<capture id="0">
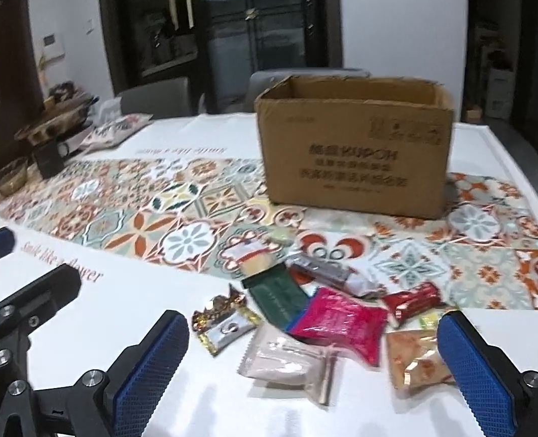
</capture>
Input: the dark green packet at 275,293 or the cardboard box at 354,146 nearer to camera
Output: the dark green packet
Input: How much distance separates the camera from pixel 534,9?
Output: 1705 mm
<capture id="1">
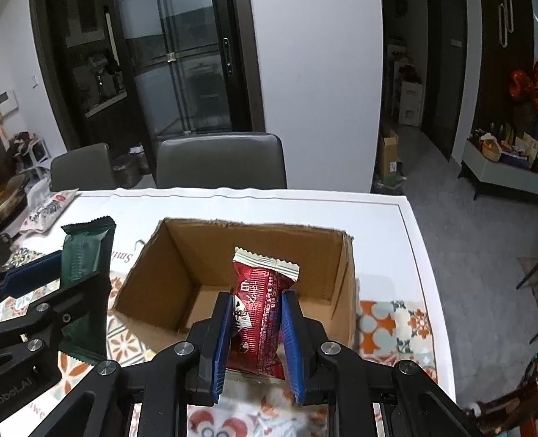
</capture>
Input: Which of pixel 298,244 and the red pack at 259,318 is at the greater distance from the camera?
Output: pixel 298,244
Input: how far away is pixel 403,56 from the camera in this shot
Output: 2709 mm
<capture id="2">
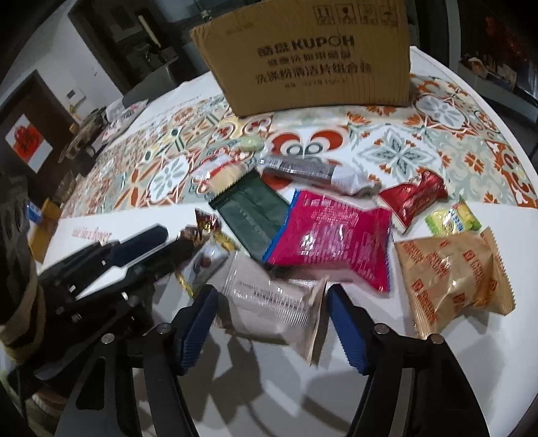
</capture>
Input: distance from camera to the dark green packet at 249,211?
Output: 158 mm
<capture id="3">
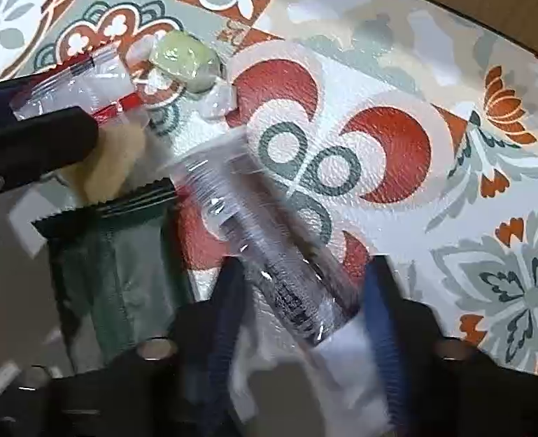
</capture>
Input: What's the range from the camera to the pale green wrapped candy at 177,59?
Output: 148 mm
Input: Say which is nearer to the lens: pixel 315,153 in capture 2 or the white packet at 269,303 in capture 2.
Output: the white packet at 269,303 in capture 2
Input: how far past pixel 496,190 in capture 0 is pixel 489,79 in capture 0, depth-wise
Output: 2133 mm
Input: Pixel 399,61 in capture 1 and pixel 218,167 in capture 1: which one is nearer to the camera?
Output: pixel 218,167 in capture 1
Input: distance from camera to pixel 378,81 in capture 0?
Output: 407 mm
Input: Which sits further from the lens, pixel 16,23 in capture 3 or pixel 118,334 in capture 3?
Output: pixel 16,23 in capture 3
